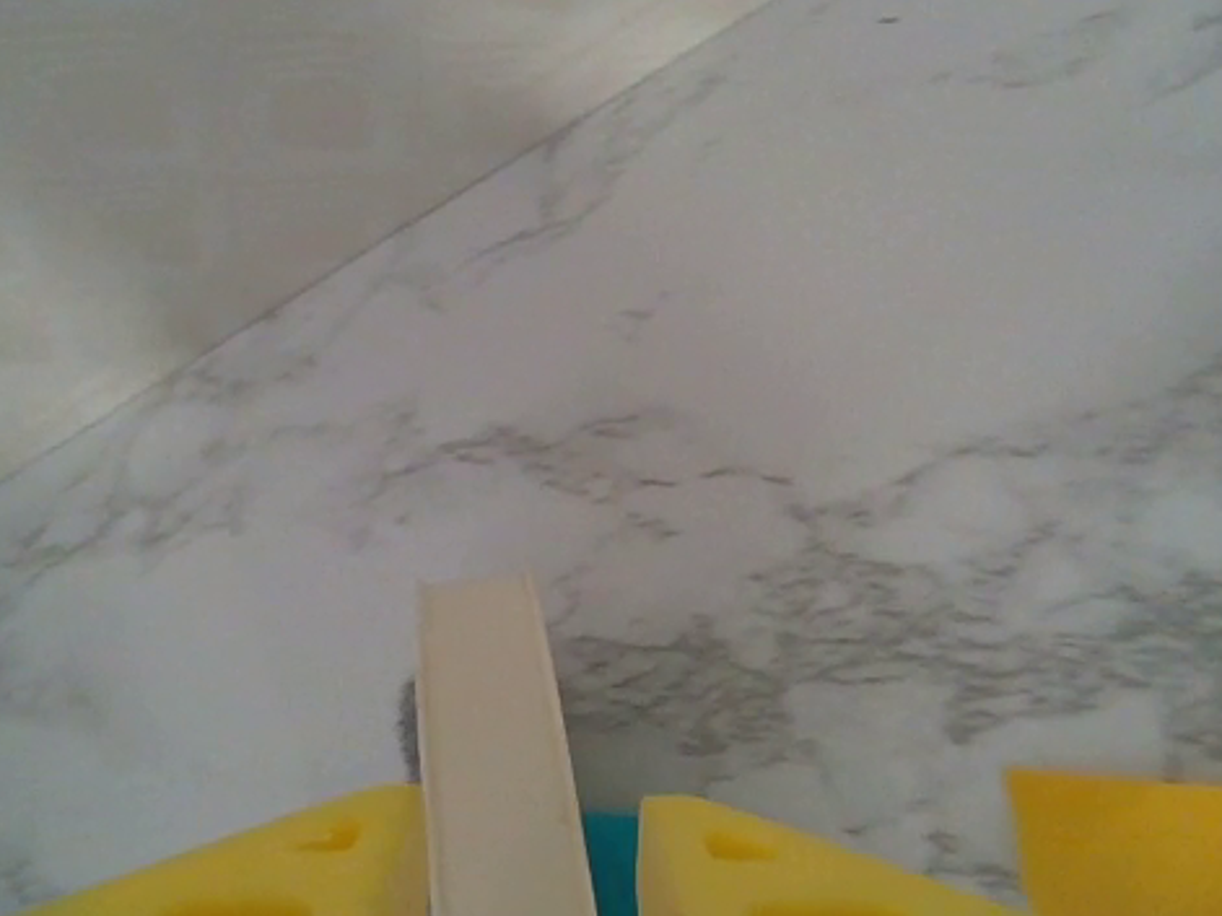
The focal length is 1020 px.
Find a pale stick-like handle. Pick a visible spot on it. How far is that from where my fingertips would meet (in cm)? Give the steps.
Where the fingertips would meet: pixel (535, 841), depth ≈ 9.3 cm
Pale stick-like handle: pixel (525, 800), depth ≈ 8.8 cm
Forward = object depth - fingertip depth = 8.8 - 9.3 = -0.5 cm
Right of the fingertips ≈ -0.1 cm
Down from the fingertips ≈ -0.5 cm
Straight-line distance = √(forward² + right² + down²) = √((-0.5)² + (-0.1)² + (-0.5)²) = 0.7 cm
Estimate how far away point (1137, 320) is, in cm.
18.6
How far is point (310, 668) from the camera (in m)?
0.271
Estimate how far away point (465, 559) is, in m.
0.253
